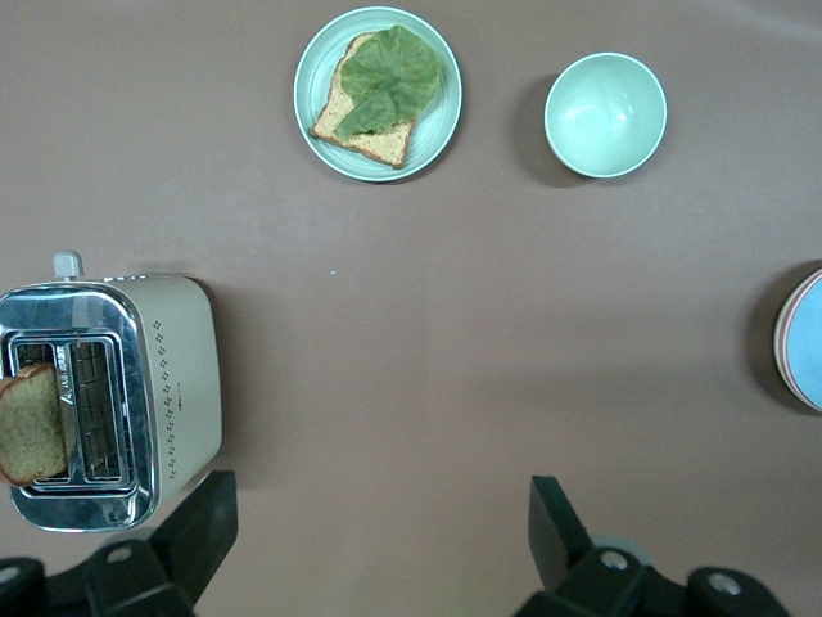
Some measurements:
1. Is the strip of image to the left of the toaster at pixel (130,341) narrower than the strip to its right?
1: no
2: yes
2: yes
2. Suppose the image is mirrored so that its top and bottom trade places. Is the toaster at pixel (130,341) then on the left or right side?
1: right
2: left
2: left
